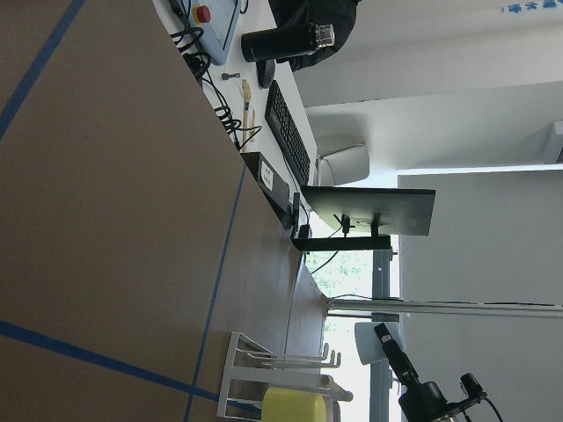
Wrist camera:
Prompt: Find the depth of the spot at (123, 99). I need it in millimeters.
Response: Estimated at 450 millimeters.

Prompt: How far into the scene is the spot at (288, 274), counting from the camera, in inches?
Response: Maybe 39.6 inches.

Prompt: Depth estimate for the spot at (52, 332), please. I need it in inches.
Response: 14.0 inches.

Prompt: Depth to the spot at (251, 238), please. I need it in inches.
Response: Approximately 30.9 inches.

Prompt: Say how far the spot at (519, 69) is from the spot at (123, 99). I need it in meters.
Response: The distance is about 2.194 meters.

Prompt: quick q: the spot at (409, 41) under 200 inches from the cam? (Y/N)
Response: Y

